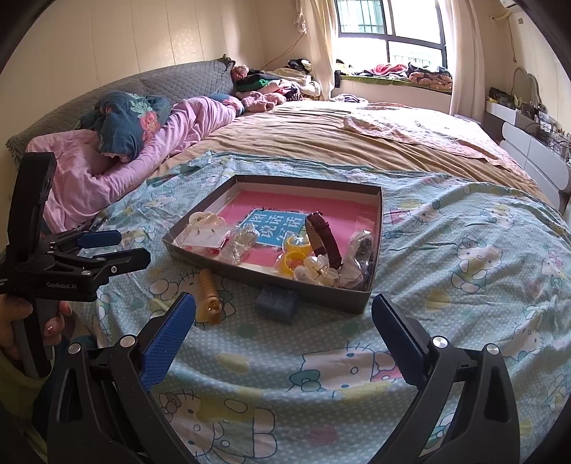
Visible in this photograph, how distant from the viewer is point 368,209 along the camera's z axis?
35.9 centimetres

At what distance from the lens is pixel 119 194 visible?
1.787 ft

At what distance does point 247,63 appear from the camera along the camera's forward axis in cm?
208.0

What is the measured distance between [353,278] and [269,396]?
0.149 metres

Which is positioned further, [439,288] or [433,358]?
[439,288]

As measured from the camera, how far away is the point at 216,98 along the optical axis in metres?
1.159

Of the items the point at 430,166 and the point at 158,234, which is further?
the point at 430,166

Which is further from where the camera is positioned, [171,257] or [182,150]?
[182,150]

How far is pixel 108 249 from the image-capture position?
0.351 m

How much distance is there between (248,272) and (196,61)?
2.355 metres

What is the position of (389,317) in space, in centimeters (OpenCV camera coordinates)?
(5.0, 3.8, 8.8)

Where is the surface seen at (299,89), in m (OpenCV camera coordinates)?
(0.170, -1.548, 1.945)

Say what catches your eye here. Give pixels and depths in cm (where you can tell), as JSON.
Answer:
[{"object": "dark red watch", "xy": [323, 239], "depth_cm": 23.7}, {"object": "shallow grey box", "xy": [377, 201]}, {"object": "blue pillow", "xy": [129, 118], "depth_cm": 50.4}, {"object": "small blue box", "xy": [277, 303], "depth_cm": 22.2}, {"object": "orange spiral hair tie", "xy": [209, 291]}]

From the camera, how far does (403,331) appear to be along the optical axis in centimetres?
7.5

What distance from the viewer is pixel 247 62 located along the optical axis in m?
2.076

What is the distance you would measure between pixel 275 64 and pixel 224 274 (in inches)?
119.22

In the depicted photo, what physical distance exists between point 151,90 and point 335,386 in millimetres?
1884

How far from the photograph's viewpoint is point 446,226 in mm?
283
